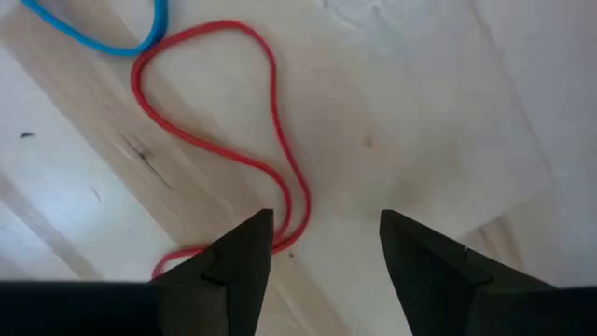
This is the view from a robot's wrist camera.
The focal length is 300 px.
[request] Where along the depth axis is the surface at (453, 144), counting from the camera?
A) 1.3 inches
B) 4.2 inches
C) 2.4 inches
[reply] B
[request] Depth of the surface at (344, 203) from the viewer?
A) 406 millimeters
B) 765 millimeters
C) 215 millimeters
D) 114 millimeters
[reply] D
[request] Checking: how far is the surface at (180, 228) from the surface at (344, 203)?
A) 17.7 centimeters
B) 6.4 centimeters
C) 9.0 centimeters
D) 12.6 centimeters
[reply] B
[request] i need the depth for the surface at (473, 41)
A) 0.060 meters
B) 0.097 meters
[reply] B
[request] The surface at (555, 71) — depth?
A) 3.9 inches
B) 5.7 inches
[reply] A
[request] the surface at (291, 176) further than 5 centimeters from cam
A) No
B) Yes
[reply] B
